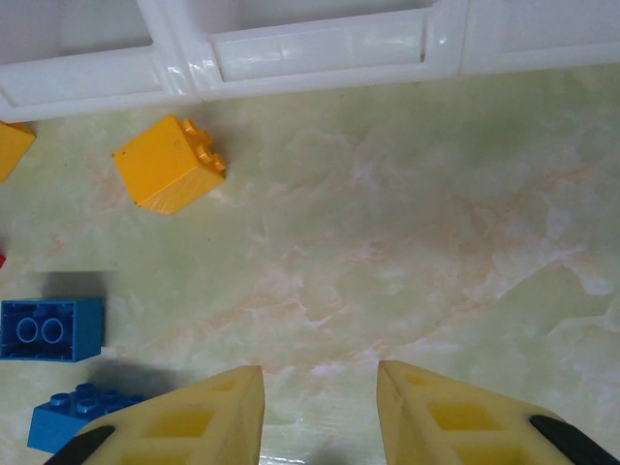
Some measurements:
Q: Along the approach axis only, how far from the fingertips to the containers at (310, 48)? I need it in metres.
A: 0.111 metres
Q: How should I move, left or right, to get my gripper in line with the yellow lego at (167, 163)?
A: Left
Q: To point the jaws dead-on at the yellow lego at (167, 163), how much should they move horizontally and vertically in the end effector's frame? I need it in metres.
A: Left by 0.072 metres, up by 0.027 metres
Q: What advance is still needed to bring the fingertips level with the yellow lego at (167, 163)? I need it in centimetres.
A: 11.0 centimetres
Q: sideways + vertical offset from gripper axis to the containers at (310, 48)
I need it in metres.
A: Left by 0.003 metres, up by 0.076 metres
